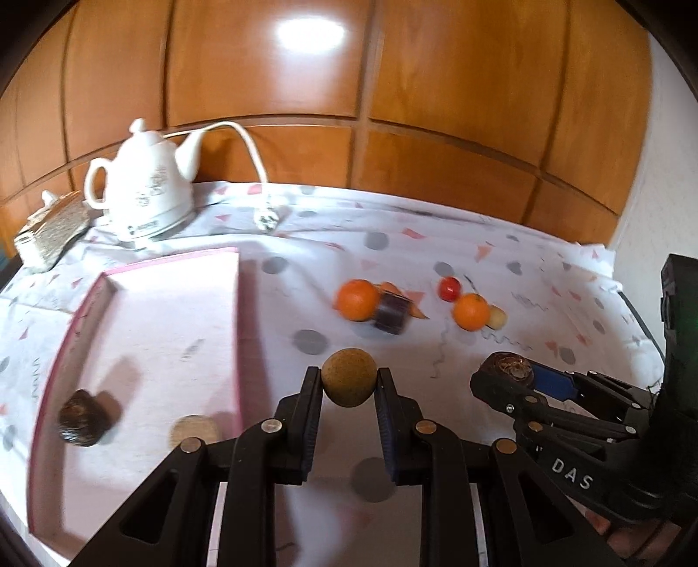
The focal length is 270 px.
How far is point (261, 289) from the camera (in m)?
0.26
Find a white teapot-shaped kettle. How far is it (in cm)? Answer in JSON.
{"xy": [146, 188], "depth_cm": 27.1}
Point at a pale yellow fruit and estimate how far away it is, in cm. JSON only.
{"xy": [497, 317], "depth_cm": 25.8}
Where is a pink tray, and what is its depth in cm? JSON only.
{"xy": [167, 327], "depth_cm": 20.8}
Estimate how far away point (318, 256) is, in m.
0.31
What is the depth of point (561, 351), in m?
0.25
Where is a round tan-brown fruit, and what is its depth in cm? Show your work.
Location: (349, 377)
Endpoints: (349, 348), (349, 407)
Size in the image = 407 - 348 = 59 px
Real size ≈ 2.6 cm
Depth = focal length × real size / size in the image = 270 × 2.6 / 59 = 11.9 cm
